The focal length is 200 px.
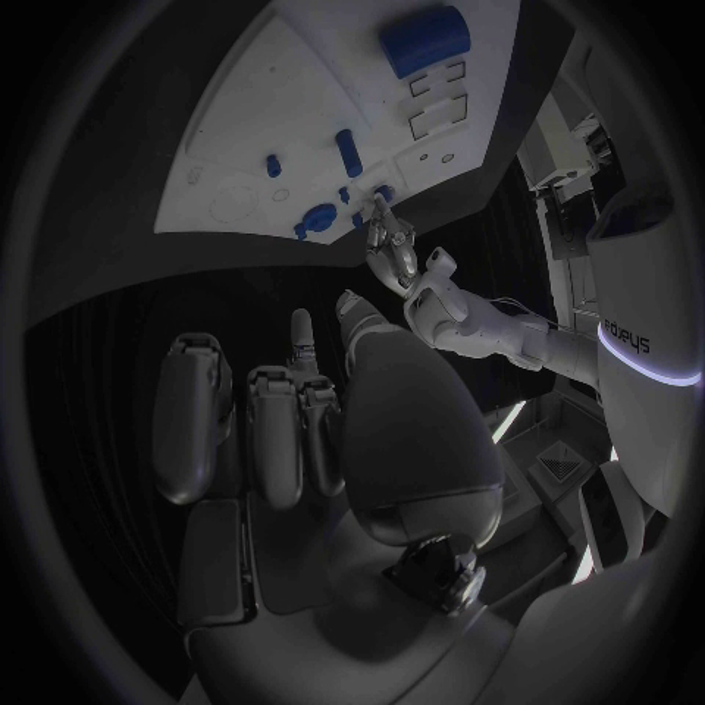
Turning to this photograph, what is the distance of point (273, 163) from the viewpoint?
14.6cm

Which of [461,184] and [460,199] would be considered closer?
[461,184]

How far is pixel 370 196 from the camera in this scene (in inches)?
12.09

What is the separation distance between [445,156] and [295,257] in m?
0.39

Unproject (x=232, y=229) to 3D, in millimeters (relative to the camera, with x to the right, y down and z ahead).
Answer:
(-173, -147, 246)

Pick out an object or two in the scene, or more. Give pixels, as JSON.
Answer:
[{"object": "blue cylinder", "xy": [428, 37]}, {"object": "board", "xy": [265, 105]}]

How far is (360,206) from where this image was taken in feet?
1.14

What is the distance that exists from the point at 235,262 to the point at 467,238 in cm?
133.7

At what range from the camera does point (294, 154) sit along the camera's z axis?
0.510 ft

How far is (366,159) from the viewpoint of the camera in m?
0.22

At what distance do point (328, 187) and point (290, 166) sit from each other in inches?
3.84

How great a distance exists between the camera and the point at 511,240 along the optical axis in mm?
981

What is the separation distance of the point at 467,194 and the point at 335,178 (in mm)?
414

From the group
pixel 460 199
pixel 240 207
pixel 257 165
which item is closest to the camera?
pixel 257 165

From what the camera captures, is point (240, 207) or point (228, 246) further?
point (228, 246)

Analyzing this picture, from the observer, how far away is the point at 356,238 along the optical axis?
530 millimetres

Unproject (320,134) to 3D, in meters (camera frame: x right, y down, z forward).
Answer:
(-0.025, -0.164, 0.142)

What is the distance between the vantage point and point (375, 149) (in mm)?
201
